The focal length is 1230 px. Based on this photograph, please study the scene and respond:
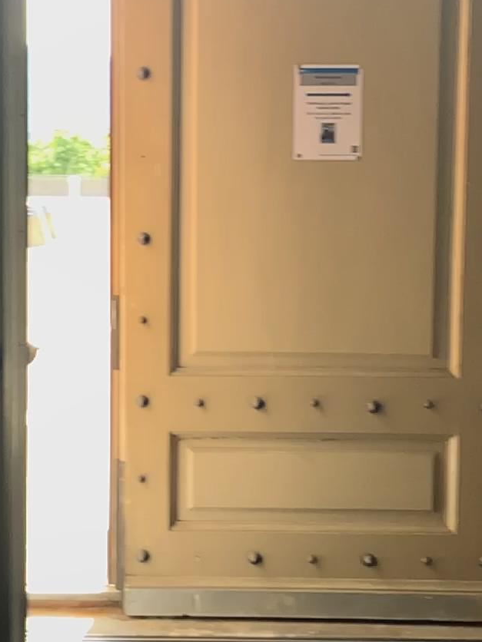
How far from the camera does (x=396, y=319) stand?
3.91 m

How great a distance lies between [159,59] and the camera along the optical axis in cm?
378

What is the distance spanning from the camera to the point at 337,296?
3.90m

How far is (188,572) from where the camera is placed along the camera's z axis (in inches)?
158

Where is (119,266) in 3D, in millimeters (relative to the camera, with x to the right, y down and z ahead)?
(-383, -170, 3861)

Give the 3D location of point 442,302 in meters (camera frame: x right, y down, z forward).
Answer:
(0.63, -0.06, 3.89)

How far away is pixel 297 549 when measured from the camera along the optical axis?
402 centimetres

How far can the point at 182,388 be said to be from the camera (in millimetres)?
3937

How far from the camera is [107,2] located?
3.78m

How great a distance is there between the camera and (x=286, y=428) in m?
3.96

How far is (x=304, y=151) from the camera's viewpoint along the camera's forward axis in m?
3.83

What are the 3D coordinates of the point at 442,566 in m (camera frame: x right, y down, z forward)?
(0.64, 0.78, 4.03)
